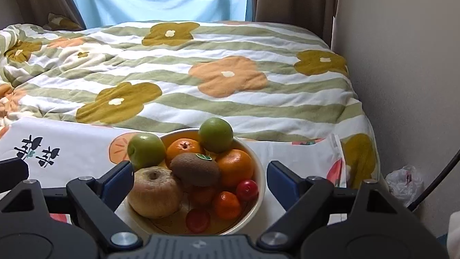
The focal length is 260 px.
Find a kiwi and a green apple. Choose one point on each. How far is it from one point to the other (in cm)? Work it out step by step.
Kiwi: at (195, 169), depth ≈ 31.0 cm
Green apple: at (147, 149), depth ≈ 34.2 cm
Difference across the image ≈ 6.9 cm
Depth difference = 34.2 − 31.0 = 3.2 cm
Distance = √(difference across the image² + depth difference²) = √(6.9² + 3.2²) = 7.6 cm
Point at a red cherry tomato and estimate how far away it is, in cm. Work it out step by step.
Position in the image: (247, 190)
Edges: (235, 190), (258, 190)
Span in the image = 258 − 235 = 23 px
True span ≈ 3.0 cm
Distance from the camera = focal length × true span ÷ span in the image = 260 × 3.0 ÷ 23 = 33.9 cm
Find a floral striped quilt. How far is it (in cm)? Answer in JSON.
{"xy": [181, 71], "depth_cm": 97.0}
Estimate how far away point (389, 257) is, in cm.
4.0
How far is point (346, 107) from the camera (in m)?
0.721
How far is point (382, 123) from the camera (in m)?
0.822
